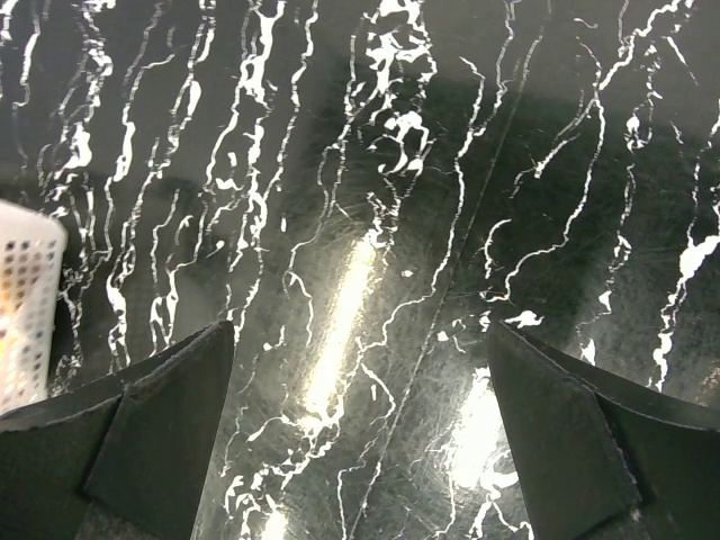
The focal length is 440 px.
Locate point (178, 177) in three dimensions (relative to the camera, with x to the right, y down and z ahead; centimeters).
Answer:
(-15.4, -8.1, 36.3)

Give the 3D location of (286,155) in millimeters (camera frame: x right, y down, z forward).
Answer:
(-59, -89, 330)

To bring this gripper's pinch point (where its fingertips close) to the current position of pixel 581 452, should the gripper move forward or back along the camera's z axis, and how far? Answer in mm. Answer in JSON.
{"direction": "back", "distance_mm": 63}

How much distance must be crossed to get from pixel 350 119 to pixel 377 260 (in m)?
0.10

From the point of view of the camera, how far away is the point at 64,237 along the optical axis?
1.327 ft

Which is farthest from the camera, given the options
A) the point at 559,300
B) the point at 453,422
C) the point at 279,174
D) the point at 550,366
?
the point at 279,174

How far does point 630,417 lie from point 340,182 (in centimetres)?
26.9

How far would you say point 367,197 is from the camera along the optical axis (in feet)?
1.02

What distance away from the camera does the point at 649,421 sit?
6.6 cm

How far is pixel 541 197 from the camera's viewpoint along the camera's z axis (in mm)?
275

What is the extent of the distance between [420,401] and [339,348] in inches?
2.71

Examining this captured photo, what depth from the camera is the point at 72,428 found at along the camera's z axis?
0.07m

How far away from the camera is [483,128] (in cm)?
28.4

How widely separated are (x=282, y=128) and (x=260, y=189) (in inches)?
1.92

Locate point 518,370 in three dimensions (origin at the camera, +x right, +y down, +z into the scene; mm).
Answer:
(42, 26, 121)

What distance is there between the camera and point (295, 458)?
34.0 cm

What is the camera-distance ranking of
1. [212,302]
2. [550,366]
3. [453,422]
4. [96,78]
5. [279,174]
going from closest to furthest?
[550,366] < [453,422] < [279,174] < [212,302] < [96,78]

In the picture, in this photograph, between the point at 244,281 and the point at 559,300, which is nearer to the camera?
the point at 559,300

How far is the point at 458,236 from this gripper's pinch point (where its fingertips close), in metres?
0.16

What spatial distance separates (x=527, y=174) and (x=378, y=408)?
7.41 inches

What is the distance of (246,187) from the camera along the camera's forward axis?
342 millimetres

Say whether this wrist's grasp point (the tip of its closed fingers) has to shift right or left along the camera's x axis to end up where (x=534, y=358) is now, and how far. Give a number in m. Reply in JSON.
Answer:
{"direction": "right", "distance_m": 0.044}

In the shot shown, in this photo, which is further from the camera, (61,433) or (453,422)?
(453,422)

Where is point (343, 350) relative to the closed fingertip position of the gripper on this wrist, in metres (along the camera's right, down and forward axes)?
(-0.013, 0.036, 0.173)

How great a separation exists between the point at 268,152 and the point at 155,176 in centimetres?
11.0

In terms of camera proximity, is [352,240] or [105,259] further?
[105,259]

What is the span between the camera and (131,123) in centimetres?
37.7
